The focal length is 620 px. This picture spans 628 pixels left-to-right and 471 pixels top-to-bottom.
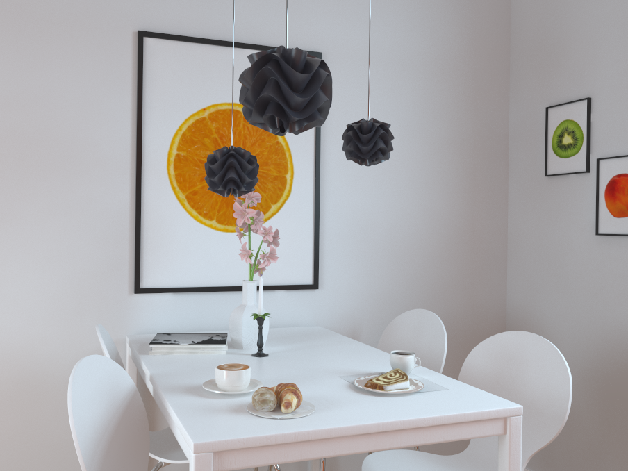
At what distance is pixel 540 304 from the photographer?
2962 mm

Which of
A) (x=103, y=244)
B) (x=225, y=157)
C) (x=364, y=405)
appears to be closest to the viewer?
(x=364, y=405)

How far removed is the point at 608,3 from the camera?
2607 mm

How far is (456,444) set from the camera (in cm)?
307

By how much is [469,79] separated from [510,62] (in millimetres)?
266

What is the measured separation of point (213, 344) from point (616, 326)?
165 cm

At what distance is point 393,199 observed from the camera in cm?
291

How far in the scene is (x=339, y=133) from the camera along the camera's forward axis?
2788 millimetres

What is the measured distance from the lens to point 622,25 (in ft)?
8.36

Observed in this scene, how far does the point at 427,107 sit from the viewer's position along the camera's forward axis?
297 cm

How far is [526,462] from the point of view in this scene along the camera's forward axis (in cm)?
193

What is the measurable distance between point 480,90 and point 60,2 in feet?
6.46

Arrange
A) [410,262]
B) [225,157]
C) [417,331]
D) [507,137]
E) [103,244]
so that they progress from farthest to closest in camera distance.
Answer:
[507,137], [410,262], [417,331], [103,244], [225,157]

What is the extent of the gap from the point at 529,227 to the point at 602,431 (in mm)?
950

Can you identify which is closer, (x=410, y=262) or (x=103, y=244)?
(x=103, y=244)

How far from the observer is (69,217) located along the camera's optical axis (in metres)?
2.34

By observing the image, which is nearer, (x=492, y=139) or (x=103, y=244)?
(x=103, y=244)

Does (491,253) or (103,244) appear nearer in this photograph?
(103,244)

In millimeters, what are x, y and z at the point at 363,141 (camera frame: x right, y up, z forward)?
(163, 309, 2027)

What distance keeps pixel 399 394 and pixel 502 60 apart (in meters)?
2.11

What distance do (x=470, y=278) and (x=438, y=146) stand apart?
2.19 feet

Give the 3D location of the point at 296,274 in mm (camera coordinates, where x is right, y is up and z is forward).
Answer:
(-78, -172, 2708)

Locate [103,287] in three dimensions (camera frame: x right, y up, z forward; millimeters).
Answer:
(-832, -204, 2399)
